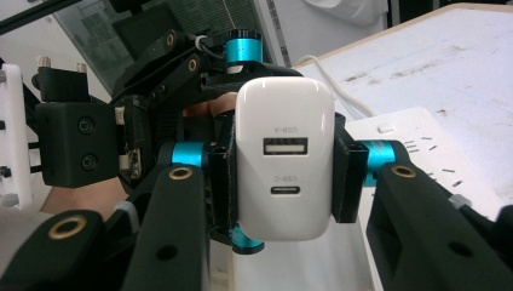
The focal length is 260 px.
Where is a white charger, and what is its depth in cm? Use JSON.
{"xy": [286, 104], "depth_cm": 9.1}
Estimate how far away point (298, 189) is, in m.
0.094
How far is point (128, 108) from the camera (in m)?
0.146
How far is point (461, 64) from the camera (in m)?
0.355
